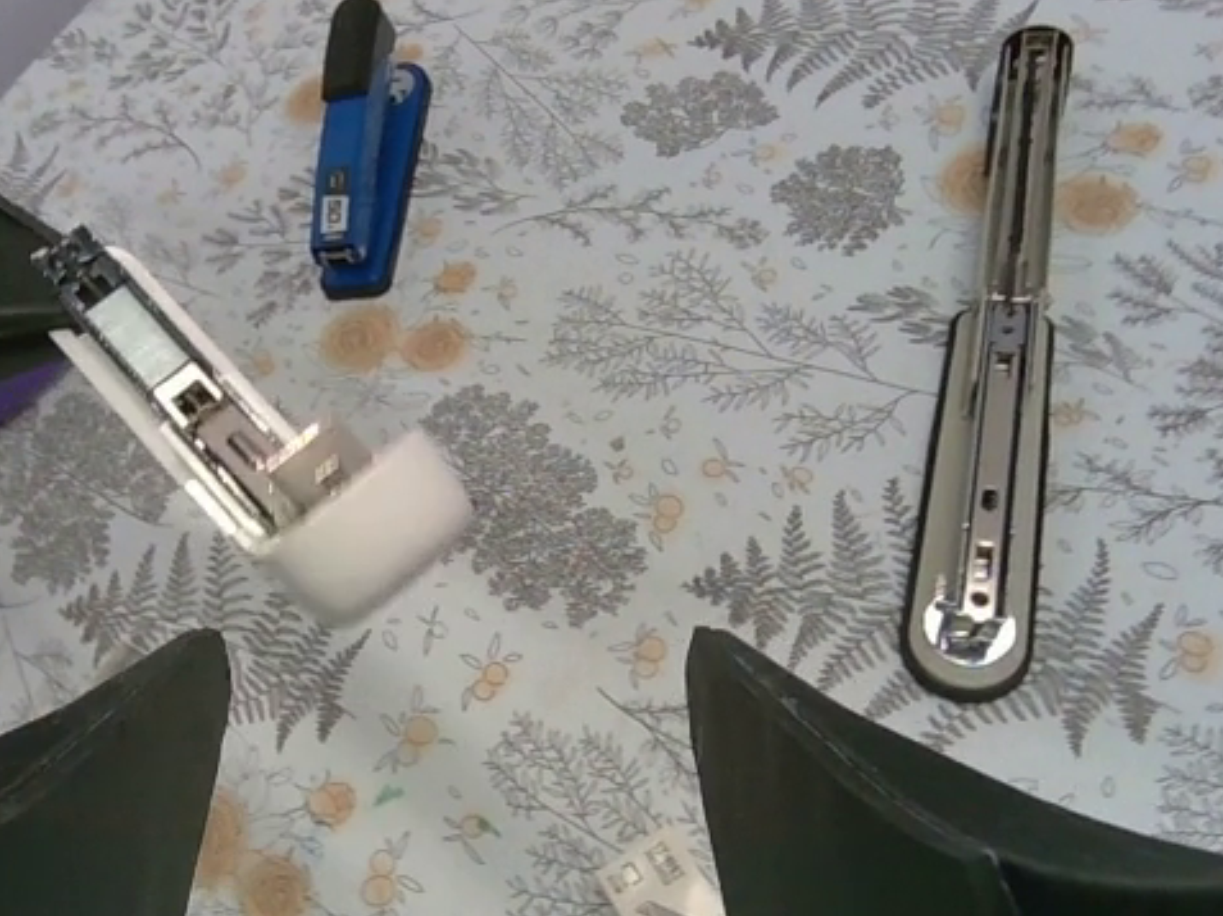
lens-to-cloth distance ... 45.2 centimeters.
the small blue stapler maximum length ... 14.7 centimeters.
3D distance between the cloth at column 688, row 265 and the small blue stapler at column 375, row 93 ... 18.0 centimeters.
